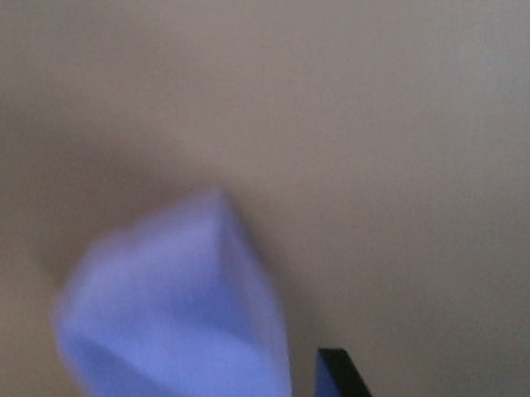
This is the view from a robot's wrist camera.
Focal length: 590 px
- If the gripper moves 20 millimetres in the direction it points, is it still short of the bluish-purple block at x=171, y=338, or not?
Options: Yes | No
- No
